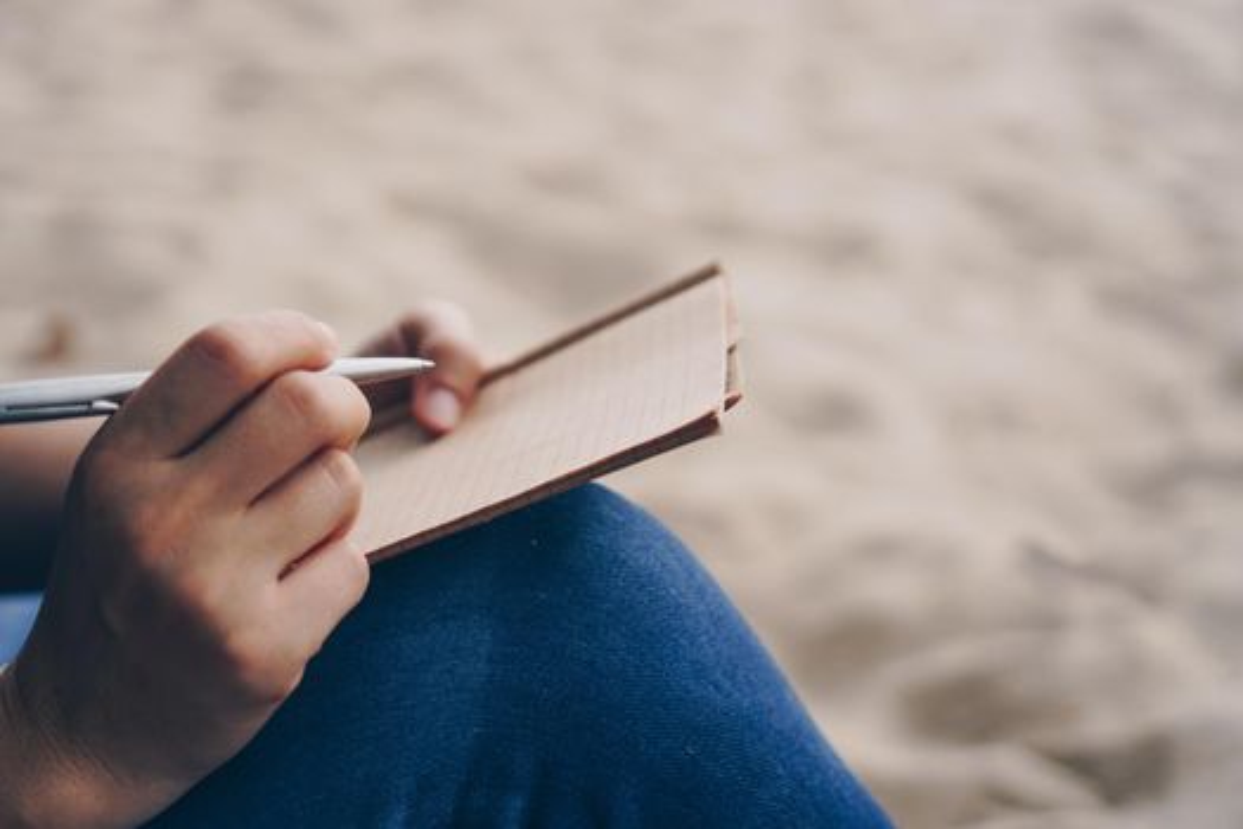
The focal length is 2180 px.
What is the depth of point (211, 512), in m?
0.544
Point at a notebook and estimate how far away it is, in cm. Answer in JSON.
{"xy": [557, 418], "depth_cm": 63.5}
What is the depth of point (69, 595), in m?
0.553
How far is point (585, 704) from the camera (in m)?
0.605
